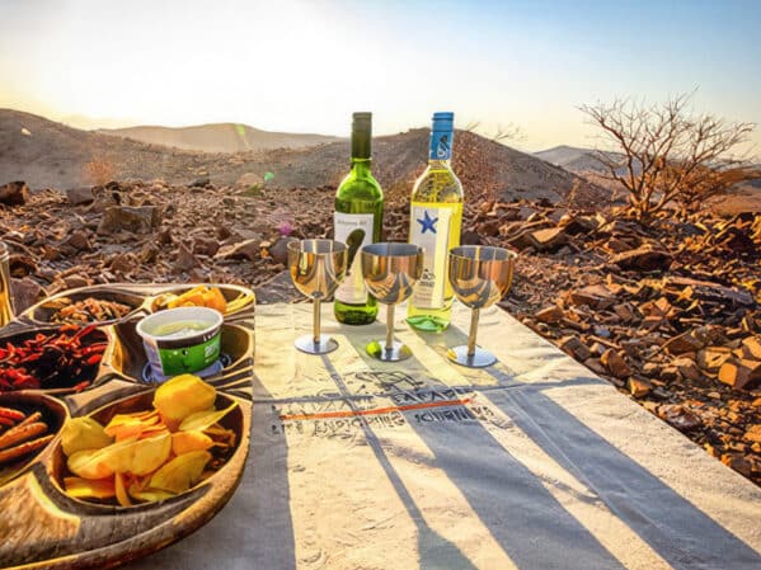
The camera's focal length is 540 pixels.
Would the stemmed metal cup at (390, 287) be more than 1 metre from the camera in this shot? No.
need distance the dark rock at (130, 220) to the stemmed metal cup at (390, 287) 1.610 metres.
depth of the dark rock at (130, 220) 1.992 metres.
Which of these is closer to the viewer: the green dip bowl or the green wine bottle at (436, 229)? The green dip bowl.
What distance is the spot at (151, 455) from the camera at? 0.427 metres.
